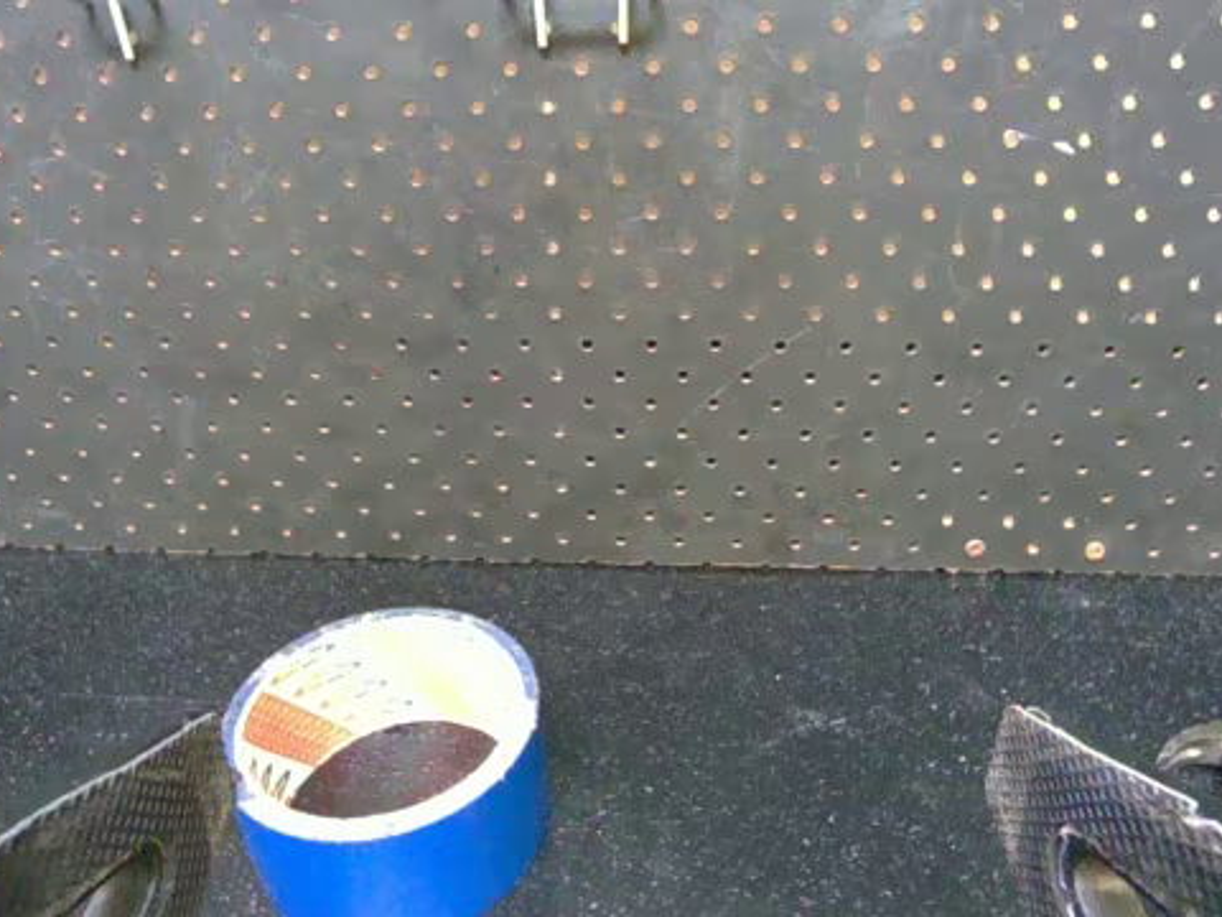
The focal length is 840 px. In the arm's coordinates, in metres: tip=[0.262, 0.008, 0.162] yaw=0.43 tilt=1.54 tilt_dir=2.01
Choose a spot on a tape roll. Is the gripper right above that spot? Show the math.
Tape roll: at (380, 737)
Spot straight below the gripper: below the image
Gap right in the image ≈ -0.088 m
Gap up in the image ≈ 0.136 m
Image right, in the arm's axes = (cos(yaw), sin(yaw)) = (cos(0.43), sin(0.43)) = (0.909, 0.417)
Image up, in the arm's axes = (-sin(yaw), cos(yaw)) = (-0.417, 0.909)
Move = gap right · image right + gap up · image up = -0.088 · (0.909, 0.417) + 0.136 · (-0.417, 0.909) = (-0.137, 0.087) m
Target = tip + move = (0.262, 0.008) + (-0.137, 0.087) = (0.125, 0.095) m
Length of the move = √((-0.137)² + 0.087²) = 0.162 m
Lined up (within 0.02 m)? 0.162 ≥ 0.02, so no
